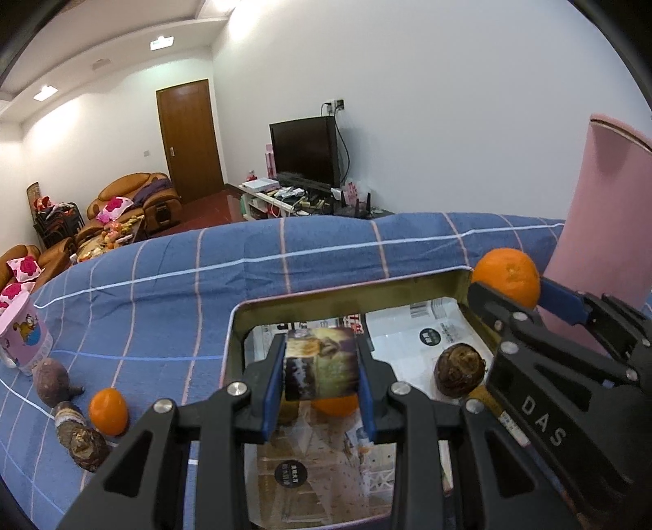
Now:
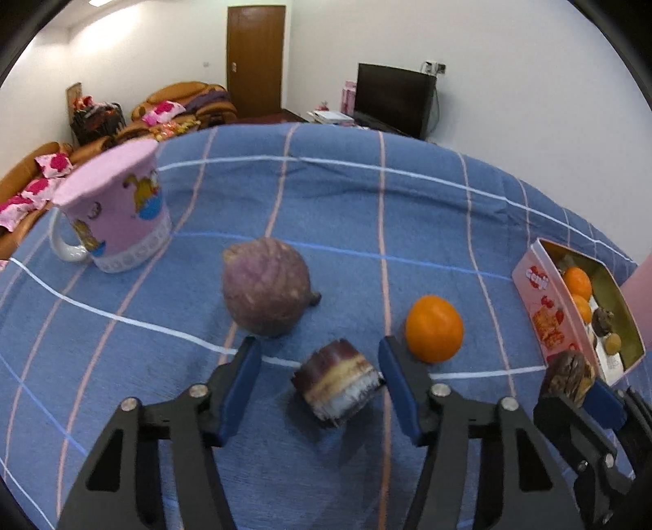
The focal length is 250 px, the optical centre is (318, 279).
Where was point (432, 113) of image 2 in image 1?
[342, 153]
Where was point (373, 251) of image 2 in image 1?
[120, 354]
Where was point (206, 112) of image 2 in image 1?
[151, 203]
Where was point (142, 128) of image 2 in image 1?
[97, 227]
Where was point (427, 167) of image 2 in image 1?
[163, 265]
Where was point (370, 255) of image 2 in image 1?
[117, 358]
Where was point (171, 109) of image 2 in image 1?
[120, 205]
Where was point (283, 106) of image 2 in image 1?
[226, 181]
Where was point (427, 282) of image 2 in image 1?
[140, 375]
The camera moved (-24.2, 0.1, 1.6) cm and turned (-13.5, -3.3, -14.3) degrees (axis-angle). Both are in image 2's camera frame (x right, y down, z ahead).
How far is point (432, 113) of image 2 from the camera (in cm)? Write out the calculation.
Same point in image 1: (342, 153)
Lens distortion: too large to triangulate
Depth ≈ 115.6 cm
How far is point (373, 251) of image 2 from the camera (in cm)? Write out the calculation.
Same point in image 1: (120, 354)
Lens distortion: too large to triangulate
Depth ≈ 19.0 cm
